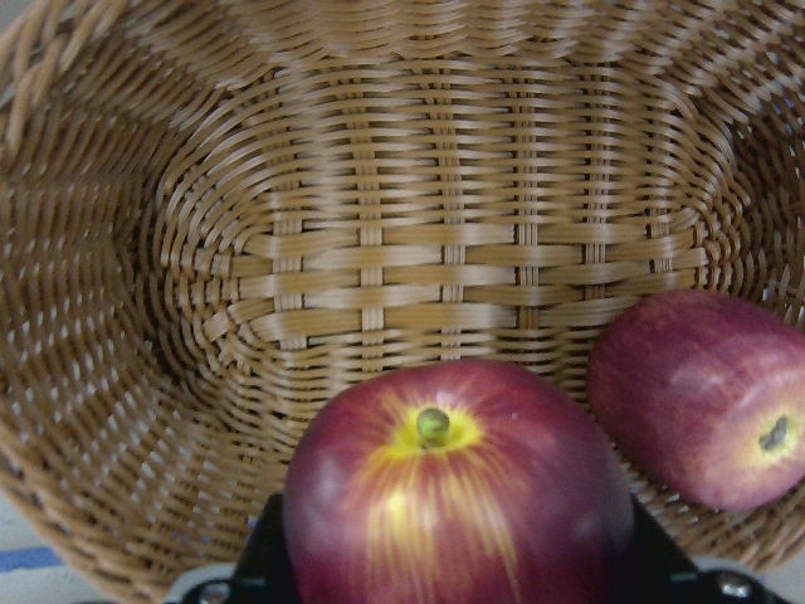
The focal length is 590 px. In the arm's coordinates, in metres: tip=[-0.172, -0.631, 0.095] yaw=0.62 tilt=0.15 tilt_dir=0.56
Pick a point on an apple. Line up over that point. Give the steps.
Apple: pixel (450, 481)
Going straight down, the gripper lands at: (401, 410)
Gap right in the image ≈ -0.007 m (measured parallel to the ground, though from here the point appears right of the landing spot)
Gap up in the image ≈ 0.027 m (measured parallel to the ground, though from here the point appears below the landing spot)
Image right, in the arm's axes = (cos(yaw), sin(yaw)) = (cos(0.62), sin(0.62)) = (0.814, 0.581)
Image up, in the arm's axes = (-sin(yaw), cos(yaw)) = (-0.581, 0.814)
Move = gap right · image right + gap up · image up = -0.007 · (0.814, 0.581) + 0.027 · (-0.581, 0.814) = (-0.021, 0.018) m
New position = tip + move = (-0.172, -0.631) + (-0.021, 0.018) = (-0.193, -0.613) m
Length of the move = √((-0.021)² + 0.018²) = 0.028 m
Lined up already (within 0.02 m)? 0.028 ≥ 0.02, so no
